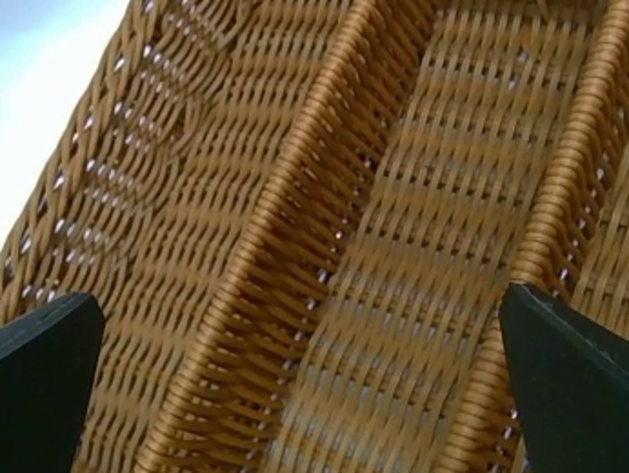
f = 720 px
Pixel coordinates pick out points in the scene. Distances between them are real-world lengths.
Compute the norm of the vector from point x=395, y=399 to point x=348, y=382. Reply in plain English.
Answer: The Euclidean distance from point x=395, y=399 to point x=348, y=382 measures 0.7 inches.
Compute the norm of the vector from point x=204, y=342 to point x=295, y=402. Reply in plain English.
Answer: The Euclidean distance from point x=204, y=342 to point x=295, y=402 measures 2.1 inches.
Compute the norm of the vector from point x=106, y=337 to point x=464, y=80. Reply in plain English.
Answer: The Euclidean distance from point x=106, y=337 to point x=464, y=80 measures 7.2 inches.
Depth check: is point x=286, y=453 in front of point x=204, y=342 from the camera's point of view? Reply YES or NO.
Answer: NO.
Guess how far point x=395, y=399 is from the lens. Reply in plain English.
Answer: Measured from the camera, point x=395, y=399 is 9.7 inches away.
In this picture, how far from the camera is point x=464, y=80? Reply in plain English.
Answer: The range from the camera to point x=464, y=80 is 10.8 inches.
Distance of point x=348, y=382 from the lens? Reply in plain English.
Answer: In this image, the depth of point x=348, y=382 is roughly 10.0 inches.
